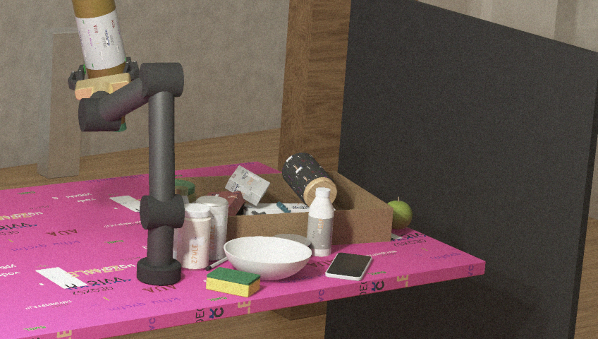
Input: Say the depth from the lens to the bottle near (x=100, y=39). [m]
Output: About 3.89 meters
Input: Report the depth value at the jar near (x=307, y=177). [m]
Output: About 4.00 meters
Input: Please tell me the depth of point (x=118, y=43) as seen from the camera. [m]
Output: About 3.92 meters
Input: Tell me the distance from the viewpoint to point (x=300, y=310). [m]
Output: About 5.62 meters
